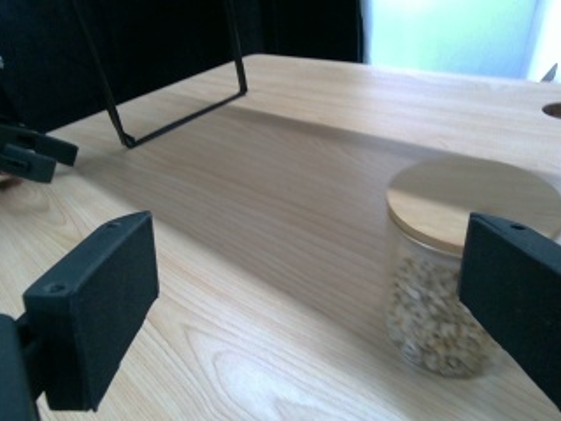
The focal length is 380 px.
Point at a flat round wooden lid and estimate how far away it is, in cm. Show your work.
Position in the image: (475, 200)
Edge pixels: (394, 217), (552, 188)
Apparent size = √((552 − 394)² + (217 − 188)²) = 161 px
Physical size ≈ 6.8 cm
Depth = focal length × physical size ÷ apparent size = 380 × 6.8 ÷ 161 = 16.0 cm
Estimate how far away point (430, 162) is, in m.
0.183
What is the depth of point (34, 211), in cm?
35.8
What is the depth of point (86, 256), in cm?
7.4
